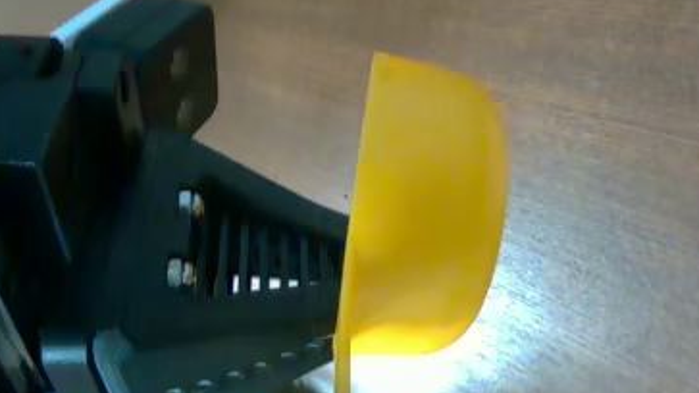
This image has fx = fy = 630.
closest to cam between the surface at (389, 284) and the surface at (253, 222)?
The surface at (389, 284)

Which is more close to camera, the surface at (299, 76) or the surface at (255, 359)?
The surface at (255, 359)

Estimate depth: the surface at (37, 349).
0.117 m

depth from camera for the surface at (68, 249)
0.120 m

